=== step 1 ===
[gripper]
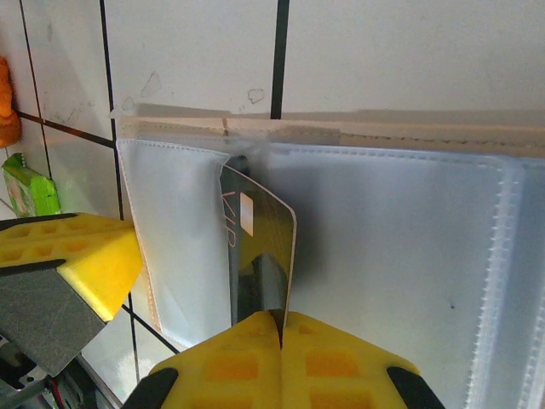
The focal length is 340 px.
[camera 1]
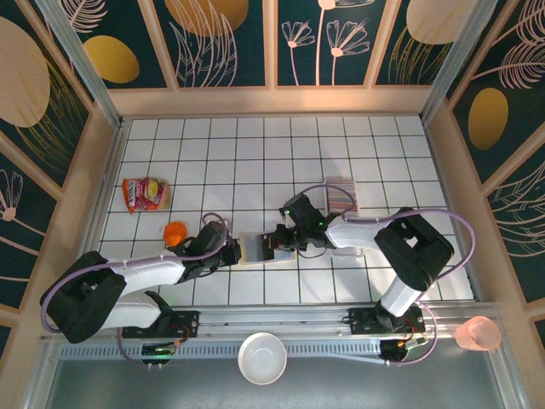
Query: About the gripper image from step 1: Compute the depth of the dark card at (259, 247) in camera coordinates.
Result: 98 millimetres
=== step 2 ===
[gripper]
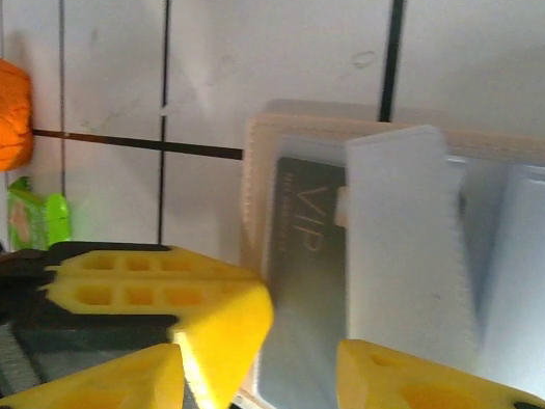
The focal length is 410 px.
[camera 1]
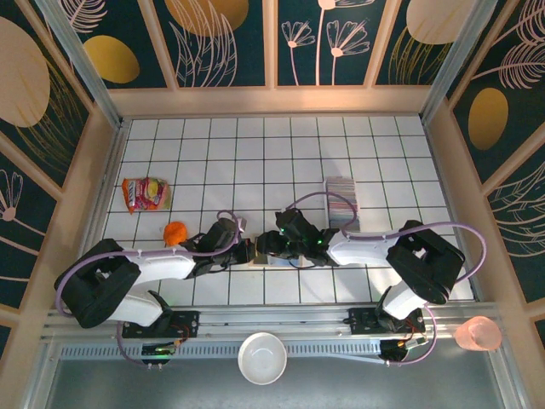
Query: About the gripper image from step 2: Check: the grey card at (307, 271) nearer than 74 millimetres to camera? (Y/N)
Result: N
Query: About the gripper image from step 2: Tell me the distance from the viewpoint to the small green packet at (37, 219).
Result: 235 millimetres
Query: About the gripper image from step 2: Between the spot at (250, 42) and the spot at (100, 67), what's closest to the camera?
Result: The spot at (250, 42)
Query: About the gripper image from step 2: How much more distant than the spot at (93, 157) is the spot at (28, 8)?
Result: 38 millimetres
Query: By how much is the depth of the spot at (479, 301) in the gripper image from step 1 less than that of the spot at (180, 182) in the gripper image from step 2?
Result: 98 millimetres
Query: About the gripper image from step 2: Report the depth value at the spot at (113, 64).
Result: 197 millimetres
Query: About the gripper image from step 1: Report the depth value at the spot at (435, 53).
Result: 68 millimetres
